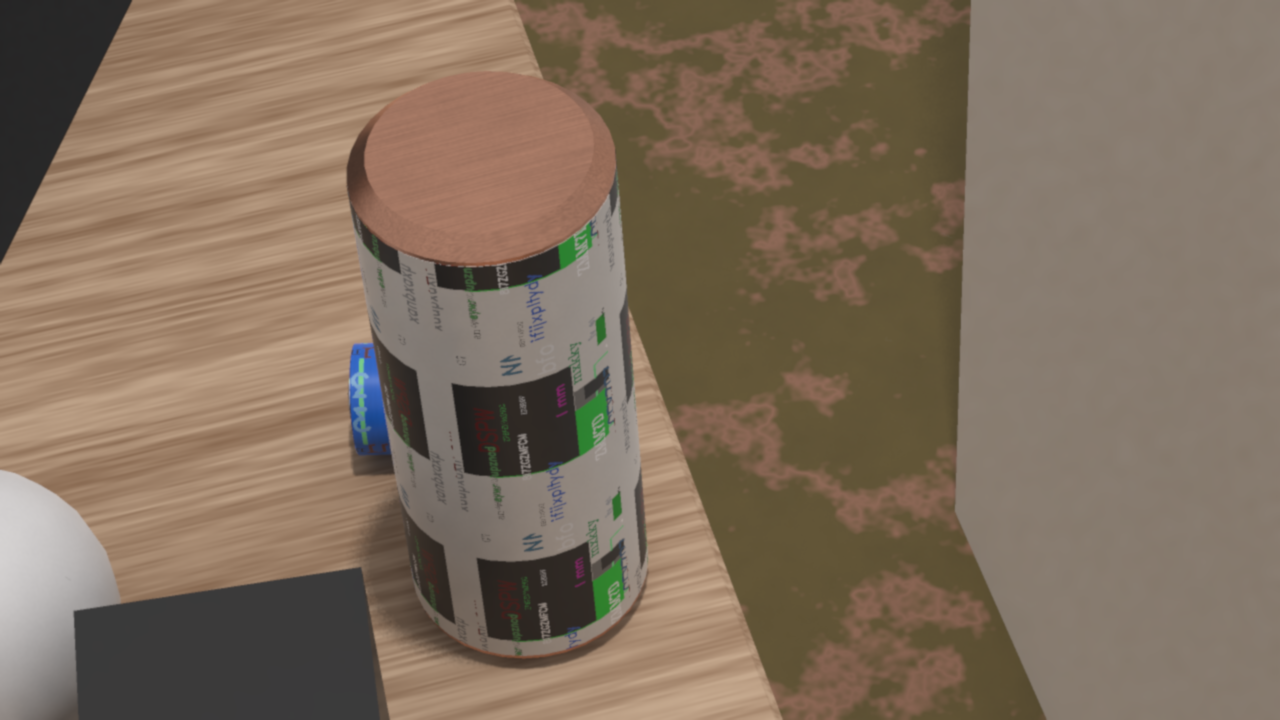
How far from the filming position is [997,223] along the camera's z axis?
1.604 m

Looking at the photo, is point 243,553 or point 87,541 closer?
point 87,541

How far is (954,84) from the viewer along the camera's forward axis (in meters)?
2.074

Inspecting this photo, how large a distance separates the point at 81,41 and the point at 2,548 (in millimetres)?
231

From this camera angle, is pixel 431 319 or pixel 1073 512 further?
pixel 1073 512

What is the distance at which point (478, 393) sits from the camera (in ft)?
2.131

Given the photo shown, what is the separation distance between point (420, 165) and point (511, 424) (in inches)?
2.29

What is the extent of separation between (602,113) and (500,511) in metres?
1.409

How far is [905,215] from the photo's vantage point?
199.9 centimetres

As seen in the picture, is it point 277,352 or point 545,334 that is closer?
point 545,334

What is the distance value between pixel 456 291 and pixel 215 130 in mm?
227

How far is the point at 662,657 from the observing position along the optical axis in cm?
71.8

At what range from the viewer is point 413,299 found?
24.97 inches

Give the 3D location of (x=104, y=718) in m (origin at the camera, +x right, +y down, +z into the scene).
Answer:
(-0.105, 0.070, 0.637)

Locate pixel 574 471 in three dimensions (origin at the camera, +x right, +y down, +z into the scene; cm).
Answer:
(-1.4, 2.3, 67.4)

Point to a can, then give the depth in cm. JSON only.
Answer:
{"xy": [504, 357], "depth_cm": 64.2}

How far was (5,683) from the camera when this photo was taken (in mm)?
664

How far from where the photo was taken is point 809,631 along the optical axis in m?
1.792
